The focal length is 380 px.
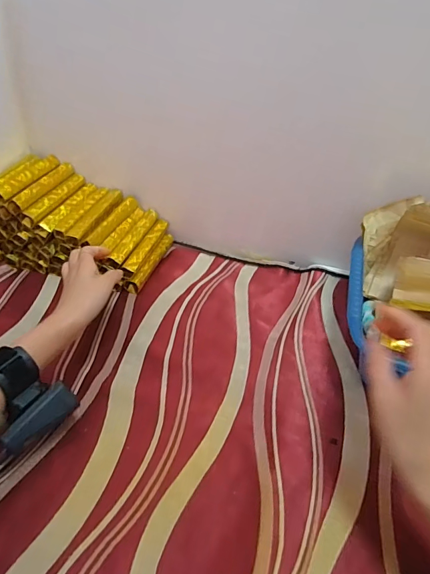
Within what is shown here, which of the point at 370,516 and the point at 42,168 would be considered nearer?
the point at 370,516

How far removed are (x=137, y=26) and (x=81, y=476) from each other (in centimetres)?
91.0

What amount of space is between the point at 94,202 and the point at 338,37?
0.78 m

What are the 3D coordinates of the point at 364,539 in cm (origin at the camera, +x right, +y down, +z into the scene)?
(12.6, 21.2, 34.7)

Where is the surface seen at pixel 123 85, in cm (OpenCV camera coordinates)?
(-21.7, -47.7, 85.8)

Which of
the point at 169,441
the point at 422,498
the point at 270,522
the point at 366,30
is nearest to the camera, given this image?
the point at 422,498

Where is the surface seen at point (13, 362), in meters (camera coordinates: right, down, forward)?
(-0.189, 0.068, 0.365)

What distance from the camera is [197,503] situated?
37.0 cm

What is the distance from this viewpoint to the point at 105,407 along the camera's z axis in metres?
0.43

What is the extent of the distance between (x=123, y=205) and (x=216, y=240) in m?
0.17

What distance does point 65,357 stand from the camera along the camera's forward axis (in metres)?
0.48

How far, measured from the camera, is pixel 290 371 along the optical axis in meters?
0.47

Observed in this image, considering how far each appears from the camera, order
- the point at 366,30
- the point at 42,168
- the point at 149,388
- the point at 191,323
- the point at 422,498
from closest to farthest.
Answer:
the point at 422,498 < the point at 149,388 < the point at 191,323 < the point at 42,168 < the point at 366,30

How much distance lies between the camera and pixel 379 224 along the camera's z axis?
0.53m

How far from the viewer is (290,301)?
0.56 m

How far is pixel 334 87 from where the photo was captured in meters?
0.96

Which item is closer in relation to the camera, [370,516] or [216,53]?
[370,516]

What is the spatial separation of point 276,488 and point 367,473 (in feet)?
0.29

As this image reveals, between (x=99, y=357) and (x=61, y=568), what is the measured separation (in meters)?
0.21

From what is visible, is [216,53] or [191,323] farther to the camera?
[216,53]

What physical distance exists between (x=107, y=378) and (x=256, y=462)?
191 millimetres

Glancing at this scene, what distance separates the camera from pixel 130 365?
47.6 centimetres

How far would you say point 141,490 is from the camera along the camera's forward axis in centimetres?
37.7
